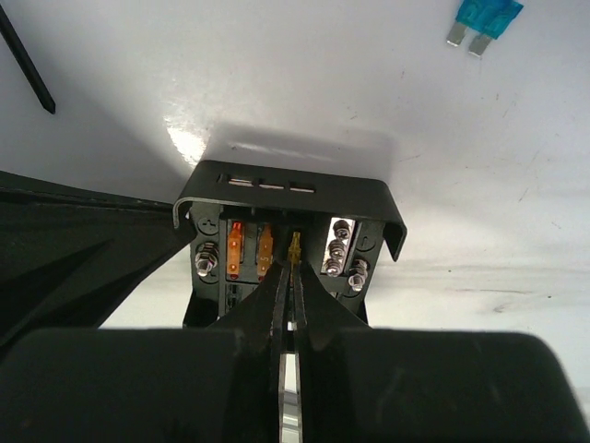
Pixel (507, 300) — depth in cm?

20.5cm or so.

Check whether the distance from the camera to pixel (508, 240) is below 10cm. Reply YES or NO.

NO.

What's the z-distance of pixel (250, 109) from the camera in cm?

The camera is 14.0cm from pixel (250, 109).

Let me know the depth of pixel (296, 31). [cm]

The depth is 12.4cm.

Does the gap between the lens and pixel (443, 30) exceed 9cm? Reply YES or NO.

YES.

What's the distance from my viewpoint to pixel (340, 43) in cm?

About 12.7cm.

